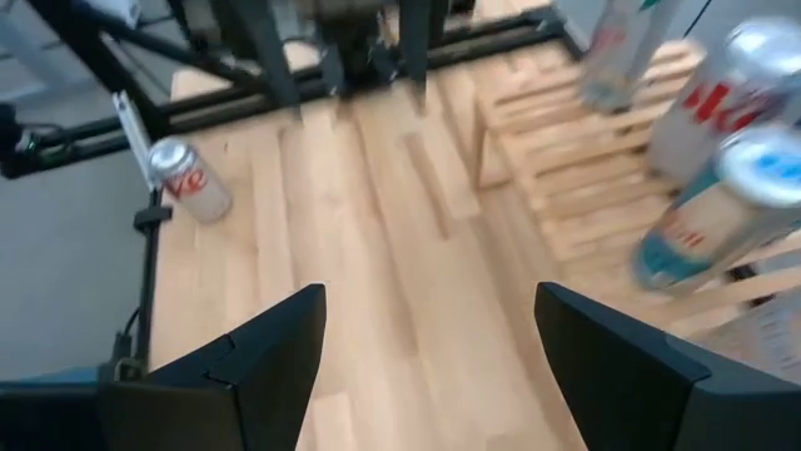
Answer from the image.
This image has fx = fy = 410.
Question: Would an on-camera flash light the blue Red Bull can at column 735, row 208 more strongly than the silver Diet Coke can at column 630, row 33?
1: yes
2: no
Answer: 1

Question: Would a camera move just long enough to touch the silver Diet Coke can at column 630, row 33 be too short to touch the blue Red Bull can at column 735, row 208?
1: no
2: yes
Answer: 1

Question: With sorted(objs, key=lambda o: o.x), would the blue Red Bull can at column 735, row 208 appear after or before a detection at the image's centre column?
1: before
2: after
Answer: 2

